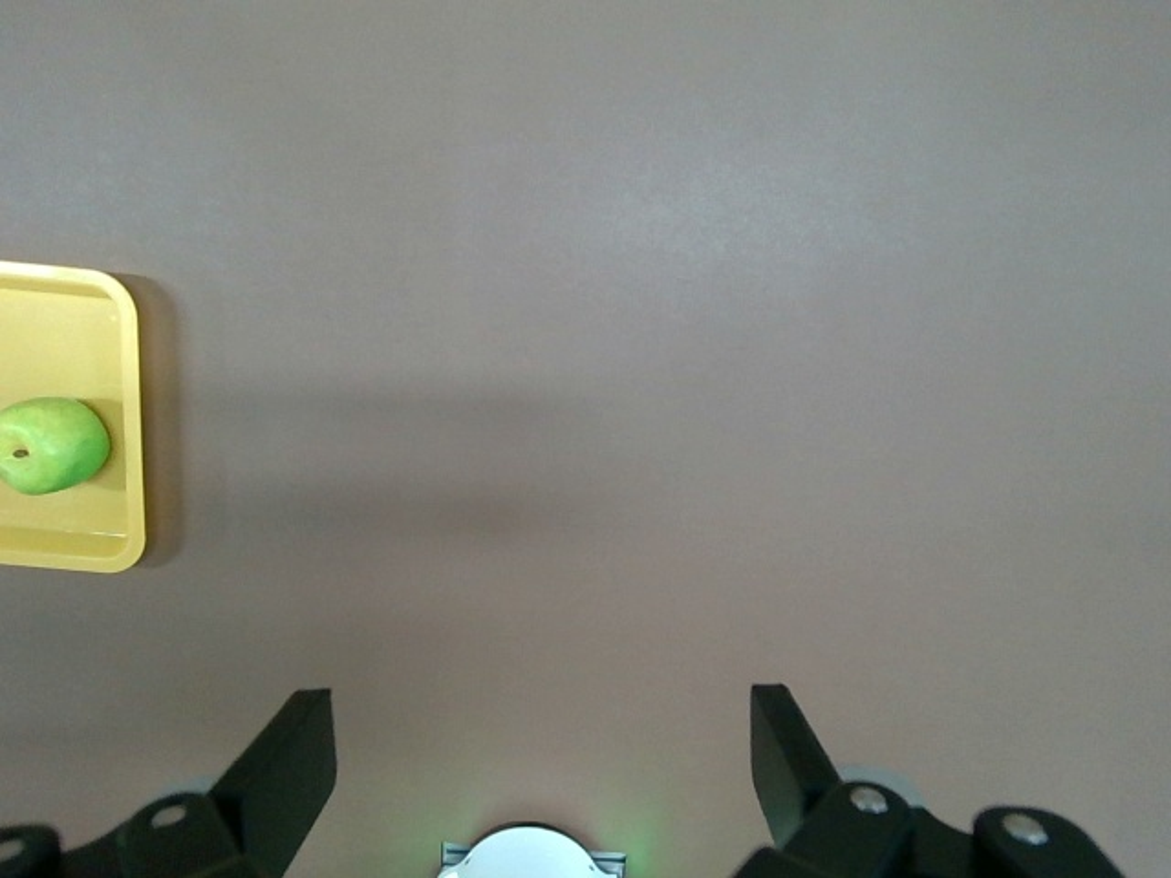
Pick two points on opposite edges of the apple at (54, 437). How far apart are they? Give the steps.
Actual size ~ 7.7 cm
Opposite edges: (54, 397), (54, 491)
Apparent size = 491 - 397 = 94 px
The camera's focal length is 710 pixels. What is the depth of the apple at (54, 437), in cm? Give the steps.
Distance = focal length * actual size / apparent size = 710 * 7.7 / 94 = 58.2 cm
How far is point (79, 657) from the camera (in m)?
0.679
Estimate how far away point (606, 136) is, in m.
0.572
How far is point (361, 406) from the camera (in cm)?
62.3
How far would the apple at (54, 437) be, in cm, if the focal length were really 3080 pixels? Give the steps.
Distance = focal length * actual size / apparent size = 3080 * 7.7 / 94 = 252.3 cm
